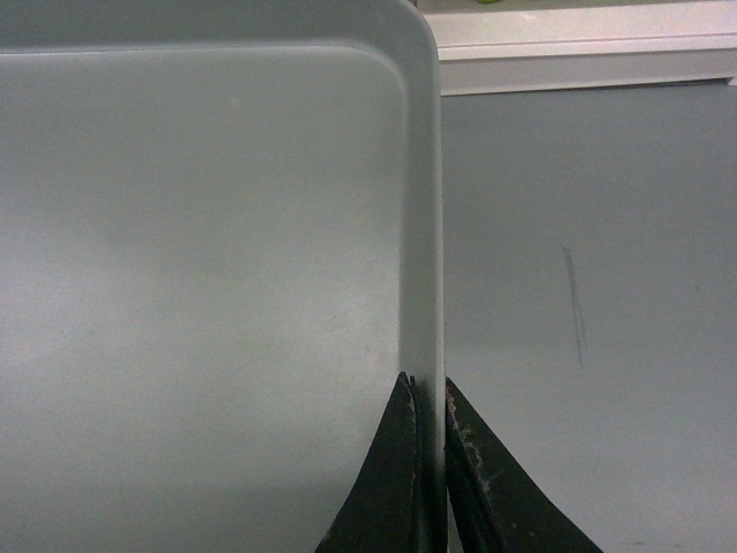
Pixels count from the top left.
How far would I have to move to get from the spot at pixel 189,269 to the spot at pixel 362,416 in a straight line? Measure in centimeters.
5.7 cm
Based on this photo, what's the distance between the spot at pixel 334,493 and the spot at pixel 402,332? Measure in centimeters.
3.8 cm
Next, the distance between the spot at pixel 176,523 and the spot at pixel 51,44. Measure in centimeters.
15.5 cm
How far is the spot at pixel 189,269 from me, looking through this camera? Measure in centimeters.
11.7 cm
